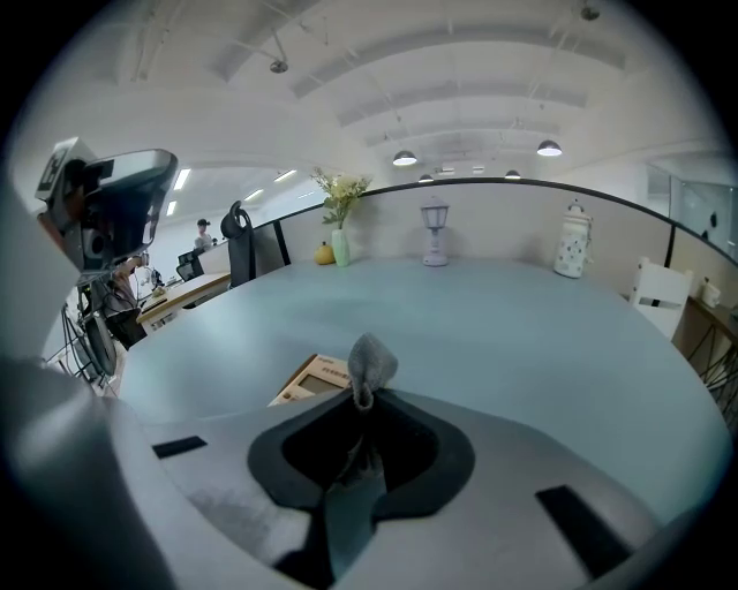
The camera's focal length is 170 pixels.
(1) Guess how far the cloth @ (x=371, y=364) is from the lens. (in centimetres)
Solution: 10.1
(2) Guess how far the calculator @ (x=310, y=379) is from the lens. (in centimetres)
Solution: 14.5
(3) Guess how far the spot at pixel (x=265, y=248) is from the lens. (in centimetres)
Solution: 93.3
(4) Guess how far the spot at pixel (x=264, y=325) is from the lens. (in centimetres)
Solution: 30.3
(5) Guess how far the spot at pixel (x=217, y=307) is from the lens. (in centimetres)
Solution: 44.5
(6) Guess how far the spot at pixel (x=352, y=199) is from the lens. (in centimetres)
Solution: 52.1
